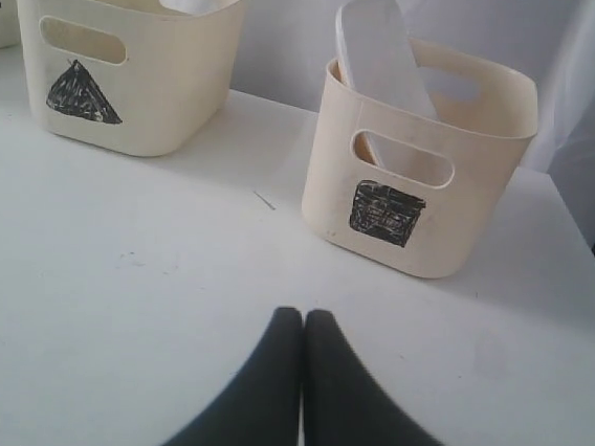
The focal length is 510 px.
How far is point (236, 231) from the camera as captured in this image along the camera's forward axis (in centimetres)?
45.3

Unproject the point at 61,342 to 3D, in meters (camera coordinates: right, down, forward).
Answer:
(-0.143, 0.072, 0.319)

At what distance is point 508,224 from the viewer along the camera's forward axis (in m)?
0.575

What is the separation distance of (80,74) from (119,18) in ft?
0.247

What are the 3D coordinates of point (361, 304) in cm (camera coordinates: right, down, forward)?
(5.0, 6.3, 40.5)

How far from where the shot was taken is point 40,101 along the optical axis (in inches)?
19.87

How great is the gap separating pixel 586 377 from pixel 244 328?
257 millimetres

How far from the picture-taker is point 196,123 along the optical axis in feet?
1.896

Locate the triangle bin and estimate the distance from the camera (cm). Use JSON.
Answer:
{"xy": [127, 59], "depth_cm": 45.4}

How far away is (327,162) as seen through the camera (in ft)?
1.433

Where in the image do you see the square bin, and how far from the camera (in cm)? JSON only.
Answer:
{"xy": [420, 175], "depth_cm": 43.2}

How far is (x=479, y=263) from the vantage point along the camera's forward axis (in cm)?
49.2

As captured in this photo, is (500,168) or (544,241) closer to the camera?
(500,168)

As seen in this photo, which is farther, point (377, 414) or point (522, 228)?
point (522, 228)

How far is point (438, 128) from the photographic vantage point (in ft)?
1.247

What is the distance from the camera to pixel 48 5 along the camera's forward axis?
0.437 metres

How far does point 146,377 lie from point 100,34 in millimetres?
322

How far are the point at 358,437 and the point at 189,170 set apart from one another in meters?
0.482
